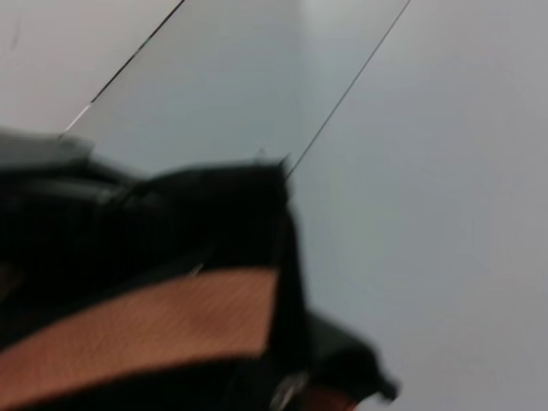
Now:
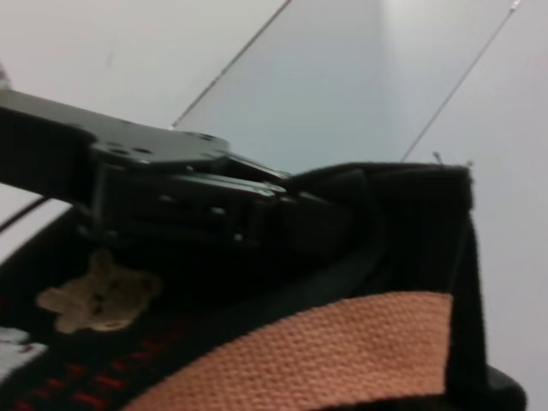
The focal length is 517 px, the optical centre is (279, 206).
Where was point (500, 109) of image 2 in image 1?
[402, 85]
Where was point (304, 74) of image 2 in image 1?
[218, 53]
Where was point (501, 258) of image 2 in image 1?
[404, 226]
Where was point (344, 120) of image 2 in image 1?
[259, 99]
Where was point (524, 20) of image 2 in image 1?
out of view
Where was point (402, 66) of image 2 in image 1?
[313, 45]
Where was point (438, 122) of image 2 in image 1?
[347, 100]
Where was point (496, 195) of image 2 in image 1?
[399, 168]
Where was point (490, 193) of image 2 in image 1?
[394, 165]
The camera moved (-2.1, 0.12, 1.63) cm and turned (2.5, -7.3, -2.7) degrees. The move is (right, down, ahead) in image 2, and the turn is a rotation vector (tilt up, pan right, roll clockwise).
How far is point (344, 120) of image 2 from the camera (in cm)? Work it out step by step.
Same point in image 1: (259, 99)
Lens distortion: small
Without the rotation = (259, 99) rotated by (-2.5, 7.3, 2.7) degrees = (329, 123)
Shift in x = 329 - 344 = -15 px
Pixels from centre = 329 - 279 = 50 px
Depth = (focal length * move right - pixels from centre * move ahead) / shift = (517 * (-2.1) - 50 * 1.63) / (-15) = (-1085.7 - 81.5) / (-15) = -1167.2 / (-15) = 77.8 cm
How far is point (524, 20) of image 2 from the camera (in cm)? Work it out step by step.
Same point in image 1: out of view, so can't triangulate
Depth ≈ 78.0 cm
